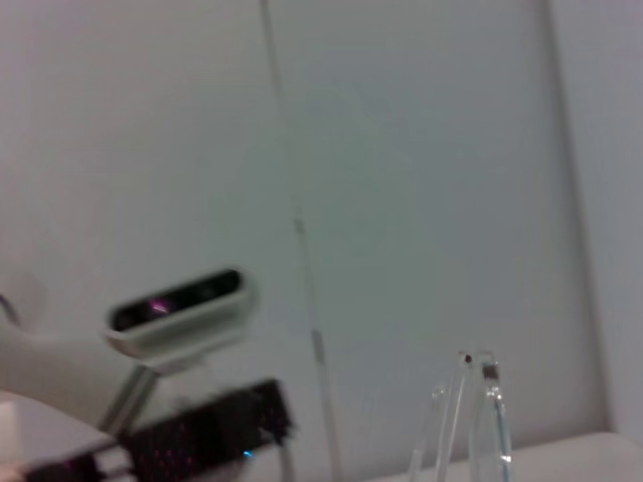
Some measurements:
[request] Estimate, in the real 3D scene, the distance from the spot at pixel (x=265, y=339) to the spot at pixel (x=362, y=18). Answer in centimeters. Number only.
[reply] 40.5
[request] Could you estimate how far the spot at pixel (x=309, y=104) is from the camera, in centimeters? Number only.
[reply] 73.0
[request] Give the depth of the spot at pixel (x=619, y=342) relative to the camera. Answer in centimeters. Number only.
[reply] 75.0
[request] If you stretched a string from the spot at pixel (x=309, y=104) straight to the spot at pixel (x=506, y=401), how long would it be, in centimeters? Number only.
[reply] 45.7
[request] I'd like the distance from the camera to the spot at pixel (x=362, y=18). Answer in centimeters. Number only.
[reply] 73.1
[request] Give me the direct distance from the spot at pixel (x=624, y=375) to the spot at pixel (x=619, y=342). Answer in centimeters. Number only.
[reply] 4.0
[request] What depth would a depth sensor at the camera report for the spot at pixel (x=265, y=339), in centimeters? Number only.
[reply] 74.8
